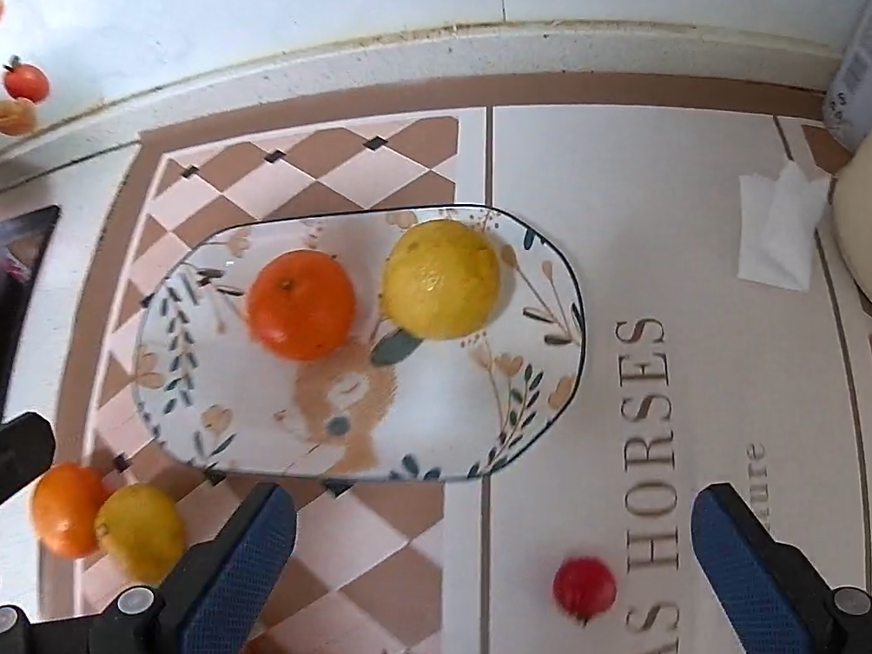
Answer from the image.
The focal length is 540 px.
Operator: With only a small cloth at hand, which would be harder to cover completely, the lemon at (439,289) or the plate at (391,407)?
Robot: the plate
Operator: Rotating the picture 90 degrees counterclockwise, which would sit farther right, the lemon or the yellow fruit at (140,532)?
Robot: the yellow fruit
Operator: If the yellow fruit at (140,532) slides right in the image, does the sideways gap between it and the lemon get smaller?
Robot: yes
Operator: If I want a cropped picture showing the lemon without the yellow fruit at (140,532), should I cut from the left or right side?
Robot: left
Operator: In a largest-first ranking, would it be wrong to place the lemon behind the plate at (391,407)?
Robot: no
